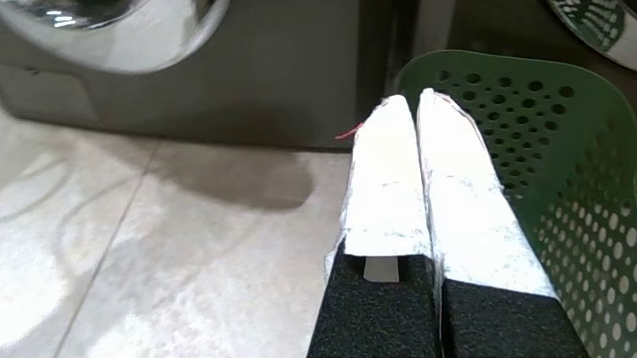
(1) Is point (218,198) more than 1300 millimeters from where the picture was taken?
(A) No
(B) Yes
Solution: A
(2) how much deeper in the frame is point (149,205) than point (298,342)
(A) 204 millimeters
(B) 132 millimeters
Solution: B
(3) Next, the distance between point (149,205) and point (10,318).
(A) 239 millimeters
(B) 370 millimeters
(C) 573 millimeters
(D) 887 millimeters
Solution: A
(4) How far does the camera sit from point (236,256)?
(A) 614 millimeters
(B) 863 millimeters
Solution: B
